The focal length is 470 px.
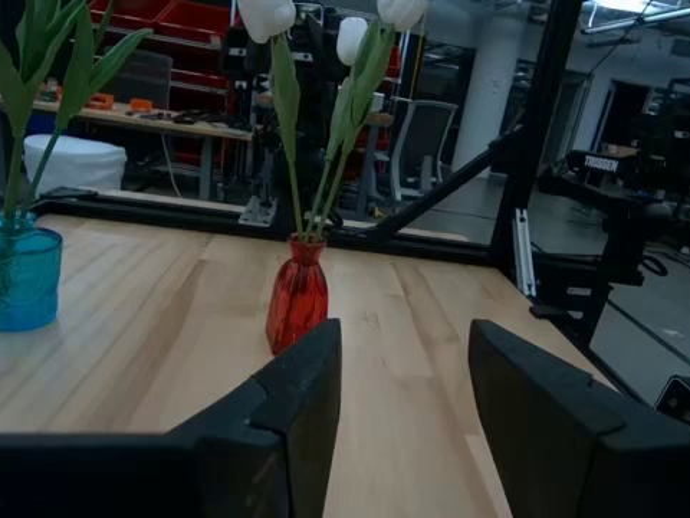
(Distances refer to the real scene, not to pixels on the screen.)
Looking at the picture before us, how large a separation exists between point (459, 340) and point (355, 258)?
0.254 m

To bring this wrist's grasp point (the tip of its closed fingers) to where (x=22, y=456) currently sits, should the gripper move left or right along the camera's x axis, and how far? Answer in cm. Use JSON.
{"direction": "left", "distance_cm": 4.0}

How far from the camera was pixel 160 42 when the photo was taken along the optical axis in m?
3.513

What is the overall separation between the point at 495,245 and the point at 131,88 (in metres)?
3.147

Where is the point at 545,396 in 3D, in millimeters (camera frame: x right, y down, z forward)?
(31, 21, 70)

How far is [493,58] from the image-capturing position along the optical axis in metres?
4.817

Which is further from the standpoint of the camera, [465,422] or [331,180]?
[331,180]

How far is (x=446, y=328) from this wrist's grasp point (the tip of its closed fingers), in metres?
0.451

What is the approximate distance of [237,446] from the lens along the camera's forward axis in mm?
43

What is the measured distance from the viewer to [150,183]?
3580 millimetres

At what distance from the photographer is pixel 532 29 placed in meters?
4.727

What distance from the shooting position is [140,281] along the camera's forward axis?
55.3 centimetres

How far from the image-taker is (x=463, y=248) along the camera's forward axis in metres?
0.817

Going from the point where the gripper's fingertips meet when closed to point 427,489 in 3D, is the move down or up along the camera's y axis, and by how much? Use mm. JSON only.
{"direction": "down", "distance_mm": 138}

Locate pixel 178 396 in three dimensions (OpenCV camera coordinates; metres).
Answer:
(-0.130, 0.108, 0.371)

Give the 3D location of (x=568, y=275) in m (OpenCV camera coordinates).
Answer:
(0.389, 0.029, 0.788)

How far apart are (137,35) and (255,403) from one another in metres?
0.449

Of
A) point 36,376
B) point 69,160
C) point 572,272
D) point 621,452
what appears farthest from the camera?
point 69,160

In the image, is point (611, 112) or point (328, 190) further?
point (611, 112)

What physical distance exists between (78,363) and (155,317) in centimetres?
9.6

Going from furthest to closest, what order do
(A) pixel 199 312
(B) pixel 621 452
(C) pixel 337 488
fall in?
(A) pixel 199 312 → (C) pixel 337 488 → (B) pixel 621 452

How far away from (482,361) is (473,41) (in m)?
5.387

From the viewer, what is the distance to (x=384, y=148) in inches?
125.98

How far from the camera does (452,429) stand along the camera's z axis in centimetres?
37.5

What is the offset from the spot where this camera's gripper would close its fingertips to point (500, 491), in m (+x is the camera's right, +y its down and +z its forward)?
(0.094, 0.143, 0.210)

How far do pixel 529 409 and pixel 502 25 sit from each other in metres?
5.492
